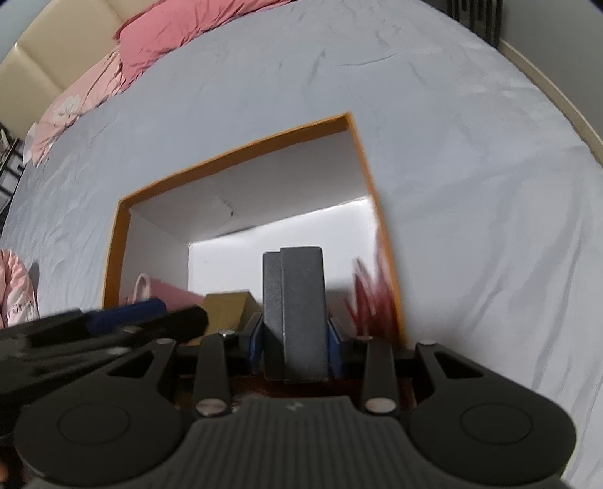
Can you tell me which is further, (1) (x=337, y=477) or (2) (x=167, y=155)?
(2) (x=167, y=155)

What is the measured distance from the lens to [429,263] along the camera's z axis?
21.2cm

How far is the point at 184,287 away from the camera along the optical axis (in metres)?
0.264

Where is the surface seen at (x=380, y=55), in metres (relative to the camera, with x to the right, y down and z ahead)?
(0.110, -0.273, 0.334)

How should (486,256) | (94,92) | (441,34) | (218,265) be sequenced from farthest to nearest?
(94,92) > (441,34) > (218,265) > (486,256)

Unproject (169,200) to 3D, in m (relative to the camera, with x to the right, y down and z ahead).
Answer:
(-0.107, -0.037, 0.215)

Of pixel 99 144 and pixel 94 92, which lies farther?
pixel 94 92

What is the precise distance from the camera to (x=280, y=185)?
217 millimetres

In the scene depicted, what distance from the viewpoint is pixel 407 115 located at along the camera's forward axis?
0.907ft

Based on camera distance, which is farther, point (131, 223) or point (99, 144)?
point (99, 144)

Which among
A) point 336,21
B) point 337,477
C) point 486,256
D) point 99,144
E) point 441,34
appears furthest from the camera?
point 99,144

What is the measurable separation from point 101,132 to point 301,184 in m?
0.617

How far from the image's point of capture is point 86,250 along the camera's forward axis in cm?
36.1

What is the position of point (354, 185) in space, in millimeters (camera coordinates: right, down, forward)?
(42, -48, 226)

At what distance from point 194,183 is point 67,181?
0.571 metres

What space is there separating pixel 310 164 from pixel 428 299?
5.28 inches

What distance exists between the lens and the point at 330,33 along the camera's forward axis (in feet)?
1.298

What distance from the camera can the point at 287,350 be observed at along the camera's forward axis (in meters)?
0.116

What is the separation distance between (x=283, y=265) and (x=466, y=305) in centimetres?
15.2

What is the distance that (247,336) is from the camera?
100mm

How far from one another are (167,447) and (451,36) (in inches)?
21.25

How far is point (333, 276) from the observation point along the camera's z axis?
22.8cm

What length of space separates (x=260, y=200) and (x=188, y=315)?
0.392ft
